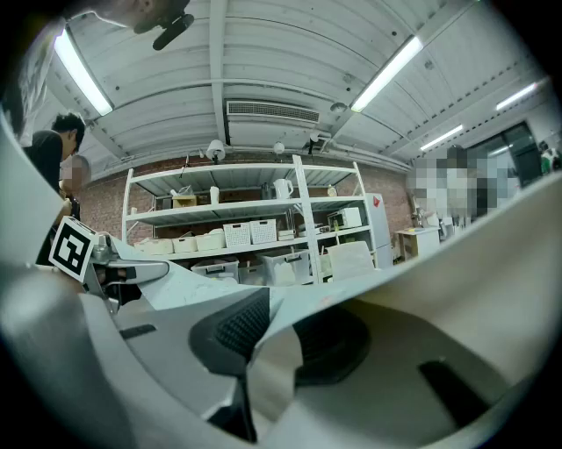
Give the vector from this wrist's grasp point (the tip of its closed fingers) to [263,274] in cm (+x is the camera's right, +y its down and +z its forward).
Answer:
(-14.6, 43.8, 108.2)

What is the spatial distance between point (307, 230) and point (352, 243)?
0.53m

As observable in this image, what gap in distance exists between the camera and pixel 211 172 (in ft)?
4.26

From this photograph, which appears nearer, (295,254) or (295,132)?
(295,254)

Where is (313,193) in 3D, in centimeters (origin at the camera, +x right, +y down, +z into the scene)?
(58.4, -49.7, 220.9)

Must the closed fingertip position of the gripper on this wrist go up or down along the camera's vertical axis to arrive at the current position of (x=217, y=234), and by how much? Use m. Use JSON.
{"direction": "down", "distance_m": 0.063}

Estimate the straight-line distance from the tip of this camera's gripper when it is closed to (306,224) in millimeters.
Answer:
1294

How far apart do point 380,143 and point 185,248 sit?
4.25 m

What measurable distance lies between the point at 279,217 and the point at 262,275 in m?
1.00

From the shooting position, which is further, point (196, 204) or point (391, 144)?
point (391, 144)

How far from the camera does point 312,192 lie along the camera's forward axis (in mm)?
2203

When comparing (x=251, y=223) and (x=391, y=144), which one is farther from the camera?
(x=391, y=144)

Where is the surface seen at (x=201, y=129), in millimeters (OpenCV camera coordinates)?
(-1243, -1472, 1652)

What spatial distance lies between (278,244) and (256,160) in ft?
5.02

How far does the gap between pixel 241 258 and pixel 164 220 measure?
1055 millimetres

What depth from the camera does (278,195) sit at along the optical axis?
143.8cm

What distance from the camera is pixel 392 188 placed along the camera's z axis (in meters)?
2.99

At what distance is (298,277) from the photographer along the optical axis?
1261 millimetres

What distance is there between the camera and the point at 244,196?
1.89 meters

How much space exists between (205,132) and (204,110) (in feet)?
1.49

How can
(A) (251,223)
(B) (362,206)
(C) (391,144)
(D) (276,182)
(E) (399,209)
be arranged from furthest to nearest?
1. (E) (399,209)
2. (C) (391,144)
3. (B) (362,206)
4. (D) (276,182)
5. (A) (251,223)

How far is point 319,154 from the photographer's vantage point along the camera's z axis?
7.556 ft

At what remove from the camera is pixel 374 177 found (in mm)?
2820

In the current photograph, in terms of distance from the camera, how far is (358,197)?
5.358 feet

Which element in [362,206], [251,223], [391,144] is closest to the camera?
[251,223]

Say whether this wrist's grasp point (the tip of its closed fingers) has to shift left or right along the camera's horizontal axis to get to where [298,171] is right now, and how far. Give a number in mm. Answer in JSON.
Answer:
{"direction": "right", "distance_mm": 214}

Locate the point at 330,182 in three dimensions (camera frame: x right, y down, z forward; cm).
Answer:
(86.9, -67.6, 213.6)
